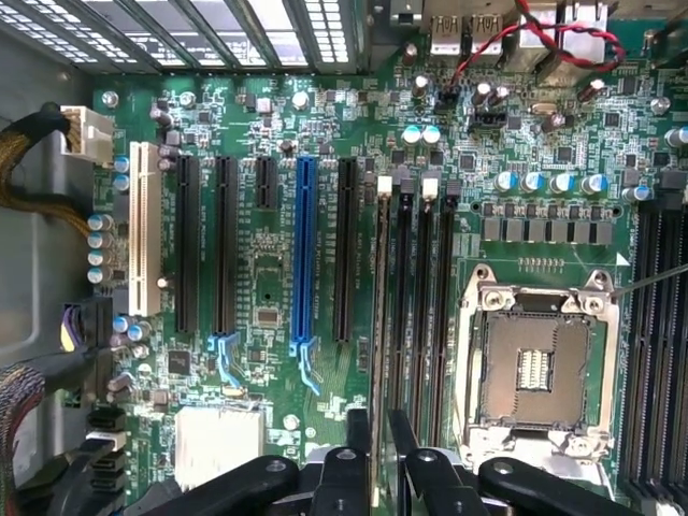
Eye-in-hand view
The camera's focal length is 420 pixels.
The point at <608, 60> appears at a camera distance of 7.7 inches.
Measured from the camera, the point at <473, 286> is 8.2 inches away.
The camera is separated from the point at <20, 111> by 7.4 inches.
A string stretched from the point at <545, 255> to the point at <485, 456> would measure 4.1 inches.
